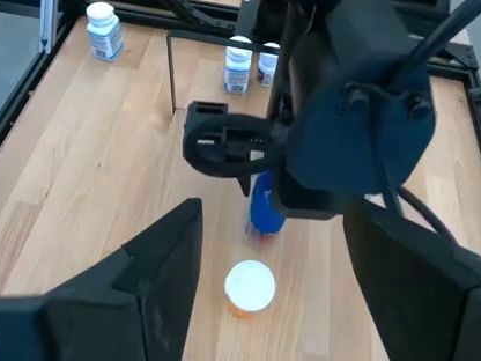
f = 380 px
Question: If the arm drove the camera straight at either of the white cap at [250, 280] or the white-capped bottle at [104, 24] at the same speed, which would leave less time to stop before impact?
Answer: the white cap

Question: A rangefinder aimed at the white cap at [250, 280] accidentally measured the white-capped bottle at [104, 24] instead. Is the resulting reading for the white cap at [250, 280] too low or too high?
Answer: too high

Question: If the white cap at [250, 280] and the white-capped bottle at [104, 24] were both pushed leftward across the camera's view, which of the white-capped bottle at [104, 24] or the white cap at [250, 280] would be in the lead?
Answer: the white-capped bottle

Question: If the white cap at [250, 280] should be pushed toward the white-capped bottle at [104, 24], do the fingers go on its left or right side in the camera image?
Answer: right

